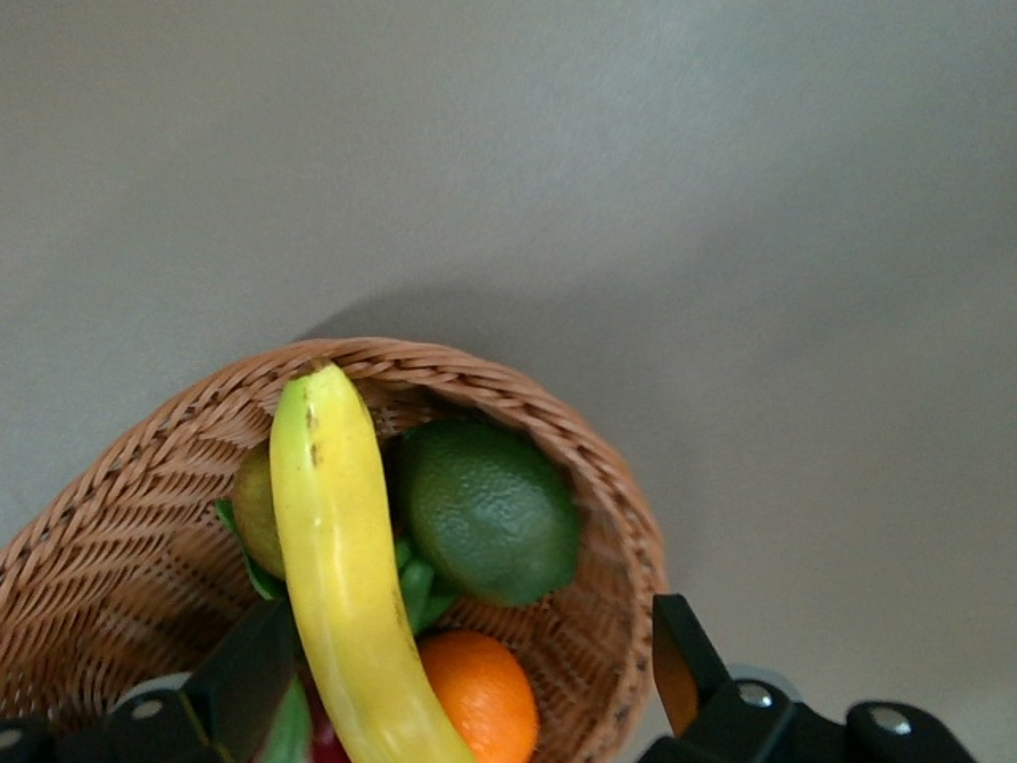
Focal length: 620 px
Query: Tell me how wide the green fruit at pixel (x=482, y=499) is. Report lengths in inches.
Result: I'd put it at 2.4 in.
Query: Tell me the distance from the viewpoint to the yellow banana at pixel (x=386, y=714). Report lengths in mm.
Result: I'd say 210 mm.
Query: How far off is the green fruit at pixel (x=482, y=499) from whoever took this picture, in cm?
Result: I'd say 23.1 cm.
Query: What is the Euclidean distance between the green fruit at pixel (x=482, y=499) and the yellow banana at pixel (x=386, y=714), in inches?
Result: Looks like 3.1 in.
